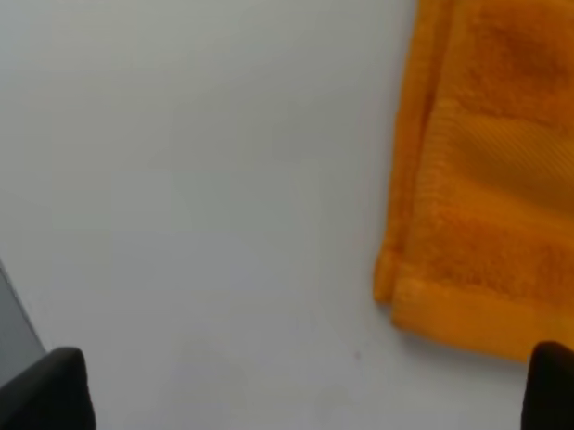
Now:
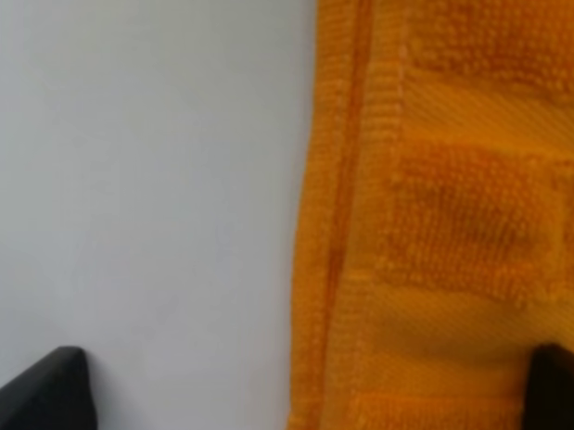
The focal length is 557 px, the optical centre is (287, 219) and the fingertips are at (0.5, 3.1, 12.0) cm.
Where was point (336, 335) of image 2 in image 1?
[425, 155]
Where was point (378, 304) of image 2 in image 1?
[459, 128]
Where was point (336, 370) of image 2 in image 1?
[422, 183]
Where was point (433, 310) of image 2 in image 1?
[499, 135]
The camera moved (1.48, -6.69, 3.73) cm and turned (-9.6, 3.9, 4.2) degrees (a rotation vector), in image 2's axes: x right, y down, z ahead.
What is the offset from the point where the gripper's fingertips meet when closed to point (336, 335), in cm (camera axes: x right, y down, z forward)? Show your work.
Same point in image 1: (425, 155)
Lens distortion: small
With the camera's turn undone = (425, 155) rotated by (9.6, -3.9, -4.2) degrees = (381, 50)
Disparity in y = 50 - 335 = -285 px
Pixels from centre = 50 - 219 = -169 px
Depth = (focal length * move down - pixels from centre * move ahead) / disparity = (557 * (-6.69) - (-169) * 3.73) / (-285) = (-3726.33 - (-630.37)) / (-285) = -3095.96 / (-285) = 10.9 cm
Right of the camera = (x - centre x) * depth / focal length = (336 - 287) * 10.9 / 557 = 1.0 cm
Down from the camera = (y - centre y) * depth / focal length = (335 - 219) * 10.9 / 557 = 2.3 cm
From the fingertips = (right, down, depth) - fingertips = (1.0, 2.3, 10.9) - (0.5, 3.1, 12.0) = (0.5, -0.8, -1.1) cm
Between the fingers? maybe
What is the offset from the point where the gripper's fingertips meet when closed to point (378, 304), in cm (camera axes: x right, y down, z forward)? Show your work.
Same point in image 1: (459, 128)
Lens distortion: small
With the camera's turn undone = (459, 128) rotated by (9.6, -3.9, -4.2) degrees = (414, 20)
Disparity in y = 20 - 304 = -284 px
Pixels from centre = 20 - 219 = -199 px
Depth = (focal length * move down - pixels from centre * move ahead) / disparity = (557 * (-6.69) - (-199) * 3.73) / (-284) = (-3726.33 - (-742.27)) / (-284) = -2984.06 / (-284) = 10.5 cm
Right of the camera = (x - centre x) * depth / focal length = (378 - 287) * 10.5 / 557 = 1.7 cm
Down from the camera = (y - centre y) * depth / focal length = (304 - 219) * 10.5 / 557 = 1.6 cm
From the fingertips = (right, down, depth) - fingertips = (1.7, 1.6, 10.5) - (0.5, 3.1, 12.0) = (1.2, -1.5, -1.5) cm
Between the fingers? no
